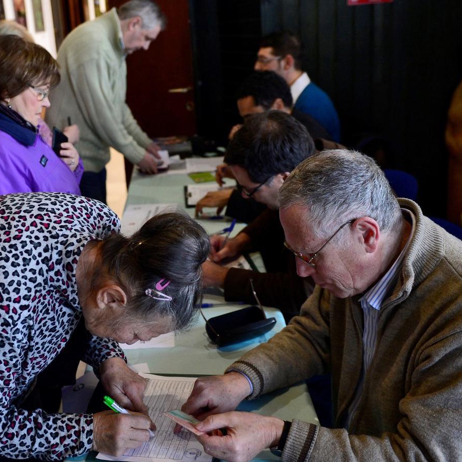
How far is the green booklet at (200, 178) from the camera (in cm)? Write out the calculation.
Opposite edges: (189, 177), (214, 175)
Physical size ≈ 15.2 cm
Apparent size = √((214 - 189)² + (177 - 175)²) = 25 px
Focal length ≈ 650 px
Depth = focal length × physical size / apparent size = 650 × 15.2 / 25 = 395.2 cm
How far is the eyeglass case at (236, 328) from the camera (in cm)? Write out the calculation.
Opposite edges: (208, 337), (274, 317)
Physical size ≈ 20.4 cm
Apparent size = √((274 - 208)² + (337 - 317)²) = 69 px
Depth = focal length × physical size / apparent size = 650 × 20.4 / 69 = 192.2 cm
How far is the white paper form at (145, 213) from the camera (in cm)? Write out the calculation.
Opposite edges: (122, 234), (175, 204)
Physical size ≈ 29.9 cm
Apparent size = √((175 - 122)² + (234 - 204)²) = 61 px
Depth = focal length × physical size / apparent size = 650 × 29.9 / 61 = 318.6 cm
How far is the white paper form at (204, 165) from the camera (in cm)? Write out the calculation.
Opposite edges: (185, 164), (223, 163)
Physical size ≈ 24.5 cm
Apparent size = √((223 - 185)² + (164 - 163)²) = 38 px
Depth = focal length × physical size / apparent size = 650 × 24.5 / 38 = 419.1 cm
